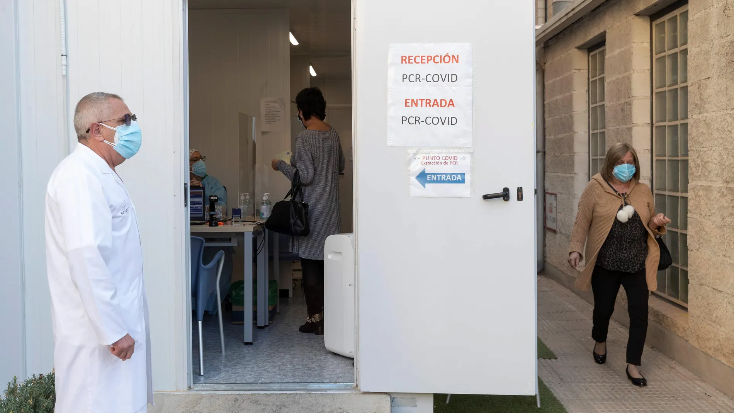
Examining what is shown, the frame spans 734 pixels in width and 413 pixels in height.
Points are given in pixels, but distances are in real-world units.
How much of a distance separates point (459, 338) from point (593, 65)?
187 inches

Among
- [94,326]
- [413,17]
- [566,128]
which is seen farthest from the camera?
[566,128]

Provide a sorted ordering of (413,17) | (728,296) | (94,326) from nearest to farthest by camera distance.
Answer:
(94,326) < (413,17) < (728,296)

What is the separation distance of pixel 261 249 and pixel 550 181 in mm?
4341

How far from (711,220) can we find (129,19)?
3.78 meters

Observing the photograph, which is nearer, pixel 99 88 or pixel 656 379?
pixel 99 88

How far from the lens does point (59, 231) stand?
238cm

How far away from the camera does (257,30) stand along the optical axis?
7086 millimetres

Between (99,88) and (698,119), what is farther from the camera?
(698,119)

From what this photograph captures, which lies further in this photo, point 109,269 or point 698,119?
point 698,119

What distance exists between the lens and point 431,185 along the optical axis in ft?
11.8

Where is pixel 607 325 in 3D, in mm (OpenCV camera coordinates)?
(1708, 841, 4789)

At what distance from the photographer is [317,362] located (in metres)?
4.36

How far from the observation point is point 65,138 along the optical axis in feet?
12.0

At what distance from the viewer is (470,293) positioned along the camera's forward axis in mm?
3617

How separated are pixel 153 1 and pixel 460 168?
1.86m

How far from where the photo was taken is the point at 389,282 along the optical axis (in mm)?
3625

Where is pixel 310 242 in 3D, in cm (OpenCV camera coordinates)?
(-42, 26, 496)

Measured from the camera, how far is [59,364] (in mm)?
2416

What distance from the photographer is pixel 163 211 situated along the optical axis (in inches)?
143

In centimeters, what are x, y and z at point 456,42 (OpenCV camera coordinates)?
(47, -87, 356)

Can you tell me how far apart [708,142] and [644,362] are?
162 cm

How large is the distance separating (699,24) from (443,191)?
2374mm
